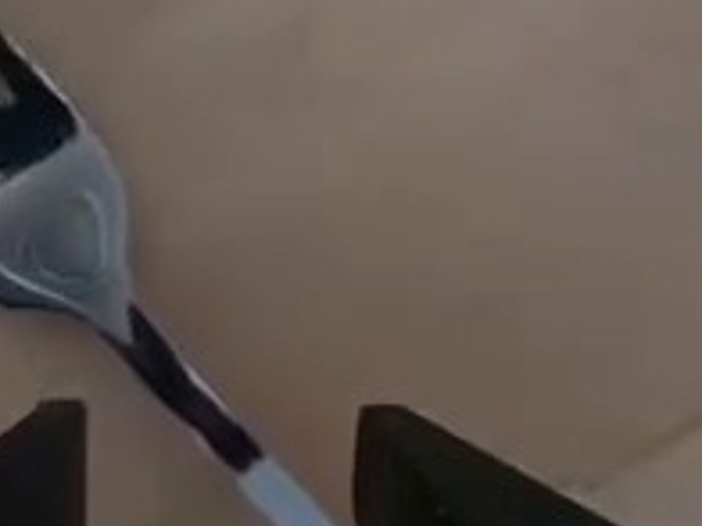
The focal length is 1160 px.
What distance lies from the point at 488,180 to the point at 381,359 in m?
0.02

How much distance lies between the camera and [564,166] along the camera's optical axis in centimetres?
12.8

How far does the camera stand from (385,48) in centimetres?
12.2

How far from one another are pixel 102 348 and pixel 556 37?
5.7 centimetres

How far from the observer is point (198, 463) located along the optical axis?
0.12 metres

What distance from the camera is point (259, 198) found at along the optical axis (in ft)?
0.40

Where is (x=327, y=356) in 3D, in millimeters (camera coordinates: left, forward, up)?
(3, 126, -10)

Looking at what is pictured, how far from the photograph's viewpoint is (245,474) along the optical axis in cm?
12.4

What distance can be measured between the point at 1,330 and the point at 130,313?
0.01 meters

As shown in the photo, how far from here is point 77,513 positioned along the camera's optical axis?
87 millimetres

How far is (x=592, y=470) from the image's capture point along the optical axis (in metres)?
0.13

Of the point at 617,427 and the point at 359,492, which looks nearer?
the point at 359,492

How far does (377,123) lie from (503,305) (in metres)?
0.02

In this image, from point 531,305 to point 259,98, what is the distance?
37mm

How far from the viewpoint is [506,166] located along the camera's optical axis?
0.13 meters

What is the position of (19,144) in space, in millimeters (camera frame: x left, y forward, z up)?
(34, 115, 12)

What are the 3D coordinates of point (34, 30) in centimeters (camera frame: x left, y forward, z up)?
(3.3, 11.5, 2.4)

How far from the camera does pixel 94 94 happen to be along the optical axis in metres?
0.12
